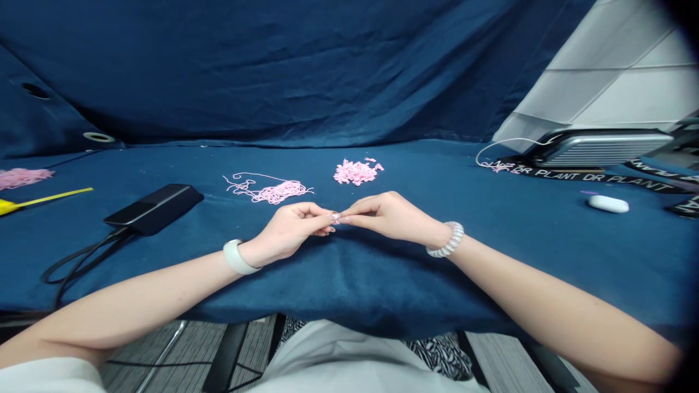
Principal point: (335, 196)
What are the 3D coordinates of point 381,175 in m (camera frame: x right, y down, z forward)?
(0.120, -0.072, 0.452)

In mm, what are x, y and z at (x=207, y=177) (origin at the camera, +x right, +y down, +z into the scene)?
(-347, -65, 466)

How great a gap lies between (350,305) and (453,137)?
30.19 inches

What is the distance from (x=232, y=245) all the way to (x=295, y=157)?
0.441 m

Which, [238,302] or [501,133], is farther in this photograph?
[501,133]

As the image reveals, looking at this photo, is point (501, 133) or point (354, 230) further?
point (501, 133)

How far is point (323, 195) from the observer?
0.390 m

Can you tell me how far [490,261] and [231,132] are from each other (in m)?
0.898

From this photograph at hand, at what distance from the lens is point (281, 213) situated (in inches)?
8.98

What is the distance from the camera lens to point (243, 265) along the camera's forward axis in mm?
196

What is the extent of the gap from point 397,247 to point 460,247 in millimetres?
102

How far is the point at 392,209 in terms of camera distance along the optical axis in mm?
194

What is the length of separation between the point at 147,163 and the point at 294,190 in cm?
56.2

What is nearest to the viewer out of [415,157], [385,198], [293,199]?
[385,198]

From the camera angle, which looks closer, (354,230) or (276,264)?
(276,264)

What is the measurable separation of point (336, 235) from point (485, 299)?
0.210 m

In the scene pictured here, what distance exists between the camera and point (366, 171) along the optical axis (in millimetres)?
447

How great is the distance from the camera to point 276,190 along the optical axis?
1.297 ft

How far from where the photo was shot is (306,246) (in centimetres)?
27.0

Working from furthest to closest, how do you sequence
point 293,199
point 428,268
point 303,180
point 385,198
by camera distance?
point 303,180 → point 293,199 → point 428,268 → point 385,198

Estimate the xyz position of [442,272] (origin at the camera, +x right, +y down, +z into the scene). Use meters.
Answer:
(0.147, 0.139, 0.236)

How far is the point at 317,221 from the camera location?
223 mm

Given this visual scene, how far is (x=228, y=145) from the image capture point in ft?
2.142
